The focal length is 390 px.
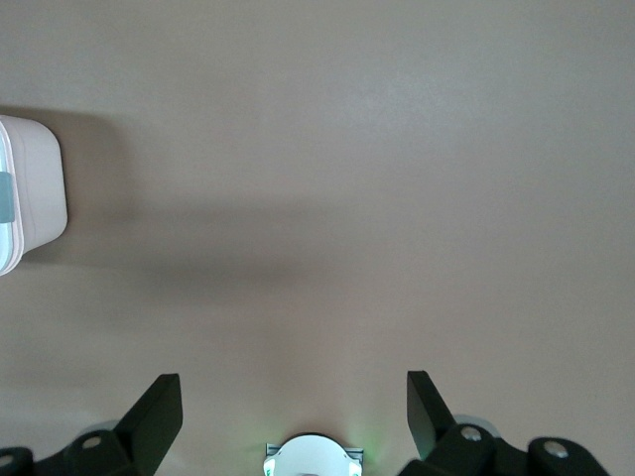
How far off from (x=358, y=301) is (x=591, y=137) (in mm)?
444

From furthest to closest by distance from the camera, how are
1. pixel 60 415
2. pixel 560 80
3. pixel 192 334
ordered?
1. pixel 60 415
2. pixel 192 334
3. pixel 560 80

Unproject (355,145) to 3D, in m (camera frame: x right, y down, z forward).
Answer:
(0.056, -0.147, 0.598)

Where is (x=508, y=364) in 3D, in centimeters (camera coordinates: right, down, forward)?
(33.5, 22.2, 67.7)

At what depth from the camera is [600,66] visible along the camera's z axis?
555 mm

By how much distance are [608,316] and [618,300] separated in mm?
31

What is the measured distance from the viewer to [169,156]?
0.61 metres

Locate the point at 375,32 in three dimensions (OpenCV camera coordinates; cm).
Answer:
(8.1, -30.3, 55.7)

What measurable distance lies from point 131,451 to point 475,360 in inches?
26.45

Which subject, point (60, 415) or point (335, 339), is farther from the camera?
point (60, 415)

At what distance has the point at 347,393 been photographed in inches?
27.77

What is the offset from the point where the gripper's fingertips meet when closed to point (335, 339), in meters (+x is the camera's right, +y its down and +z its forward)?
(0.039, 0.118, 0.516)

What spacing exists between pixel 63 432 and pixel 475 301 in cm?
83.0

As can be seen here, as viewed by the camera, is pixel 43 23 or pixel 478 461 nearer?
pixel 478 461

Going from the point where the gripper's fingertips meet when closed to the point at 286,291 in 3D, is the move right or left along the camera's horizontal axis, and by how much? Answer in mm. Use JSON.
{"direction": "left", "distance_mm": 47}

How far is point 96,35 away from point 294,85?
308 mm

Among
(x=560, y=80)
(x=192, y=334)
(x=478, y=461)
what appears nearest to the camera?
(x=478, y=461)

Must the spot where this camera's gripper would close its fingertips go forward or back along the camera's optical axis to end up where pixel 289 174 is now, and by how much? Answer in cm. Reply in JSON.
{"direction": "forward", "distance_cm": 45.0}

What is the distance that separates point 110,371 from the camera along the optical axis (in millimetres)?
718

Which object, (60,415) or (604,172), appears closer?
(604,172)

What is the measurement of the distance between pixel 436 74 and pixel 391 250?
0.28 m

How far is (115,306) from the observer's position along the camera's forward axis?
685 mm

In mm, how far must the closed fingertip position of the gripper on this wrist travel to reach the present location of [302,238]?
479

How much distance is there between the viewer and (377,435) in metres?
0.72

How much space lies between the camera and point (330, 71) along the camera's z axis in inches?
22.56

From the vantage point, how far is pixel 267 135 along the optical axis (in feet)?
1.97

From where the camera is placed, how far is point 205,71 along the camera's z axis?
1.906 ft
